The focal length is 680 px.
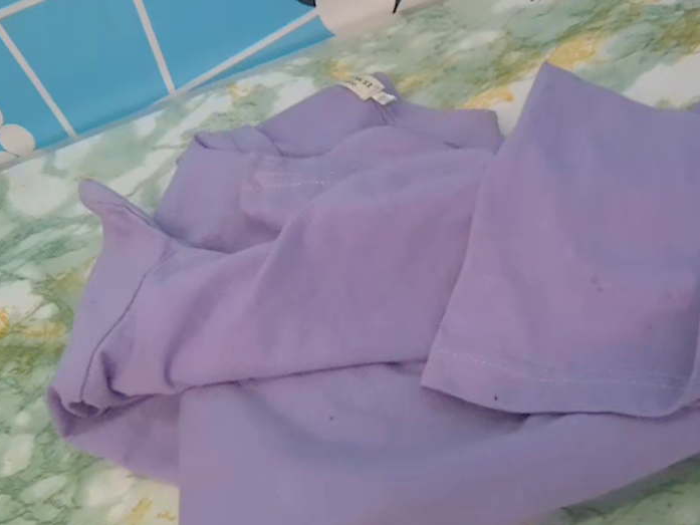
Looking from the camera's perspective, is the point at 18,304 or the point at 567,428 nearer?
the point at 567,428

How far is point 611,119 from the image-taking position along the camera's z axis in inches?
11.51

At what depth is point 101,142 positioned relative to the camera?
478mm

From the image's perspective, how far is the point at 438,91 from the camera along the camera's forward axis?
1.314ft

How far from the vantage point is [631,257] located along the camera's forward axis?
25.0 centimetres

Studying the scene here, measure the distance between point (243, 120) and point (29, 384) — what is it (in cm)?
19.6

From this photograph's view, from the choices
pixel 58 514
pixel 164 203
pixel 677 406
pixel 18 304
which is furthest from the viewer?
pixel 18 304

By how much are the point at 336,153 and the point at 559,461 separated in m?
0.181

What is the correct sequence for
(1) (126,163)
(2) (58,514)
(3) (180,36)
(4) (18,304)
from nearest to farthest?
(2) (58,514), (4) (18,304), (1) (126,163), (3) (180,36)

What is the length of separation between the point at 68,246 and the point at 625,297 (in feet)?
1.062

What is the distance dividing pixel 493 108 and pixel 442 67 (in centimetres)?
5.2

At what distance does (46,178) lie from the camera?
472mm

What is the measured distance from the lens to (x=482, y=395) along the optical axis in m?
0.249

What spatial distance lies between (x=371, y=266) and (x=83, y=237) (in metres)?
0.221

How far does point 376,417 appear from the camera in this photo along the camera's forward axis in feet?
0.861

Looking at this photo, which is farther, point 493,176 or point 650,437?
point 493,176

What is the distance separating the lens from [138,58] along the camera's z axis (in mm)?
505

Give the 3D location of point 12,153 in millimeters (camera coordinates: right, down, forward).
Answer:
(-255, -74, 541)

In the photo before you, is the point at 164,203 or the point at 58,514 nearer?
the point at 58,514

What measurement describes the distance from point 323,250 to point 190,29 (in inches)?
10.86

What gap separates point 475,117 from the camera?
1.204 feet

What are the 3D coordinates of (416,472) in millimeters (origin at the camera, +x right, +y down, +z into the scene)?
(23, 67, 219)

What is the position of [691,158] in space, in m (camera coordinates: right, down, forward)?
(0.136, -0.037, 0.268)
